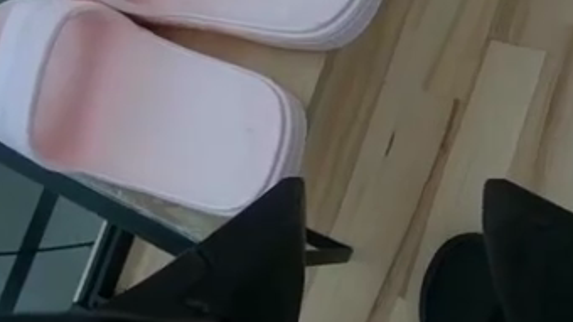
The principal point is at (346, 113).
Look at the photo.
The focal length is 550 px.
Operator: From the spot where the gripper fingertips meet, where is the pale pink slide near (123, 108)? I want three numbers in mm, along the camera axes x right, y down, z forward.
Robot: -133, -21, 190
